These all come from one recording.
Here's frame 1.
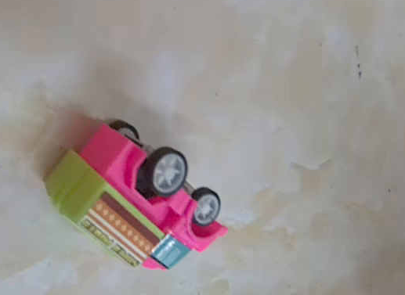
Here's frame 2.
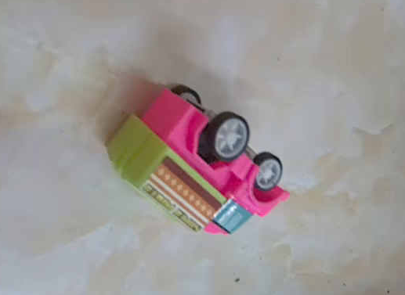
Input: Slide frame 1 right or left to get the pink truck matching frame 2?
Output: right
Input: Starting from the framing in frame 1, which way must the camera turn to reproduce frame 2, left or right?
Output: left
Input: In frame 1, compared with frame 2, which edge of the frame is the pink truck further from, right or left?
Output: right
